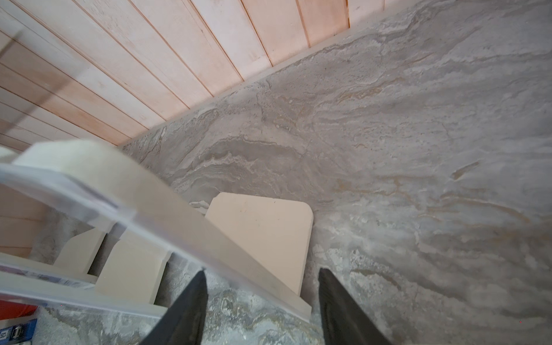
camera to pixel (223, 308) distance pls 9.2 inches
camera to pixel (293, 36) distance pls 12.6 inches
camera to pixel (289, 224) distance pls 9.0 inches
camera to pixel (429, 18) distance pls 9.8 inches
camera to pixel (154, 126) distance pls 17.5 inches
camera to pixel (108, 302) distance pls 8.0 inches
